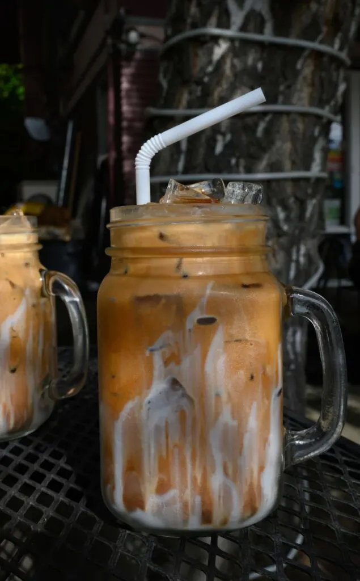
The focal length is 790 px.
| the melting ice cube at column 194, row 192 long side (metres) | 0.03 |
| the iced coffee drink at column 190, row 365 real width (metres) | 0.07 |
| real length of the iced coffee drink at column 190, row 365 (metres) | 0.14 |
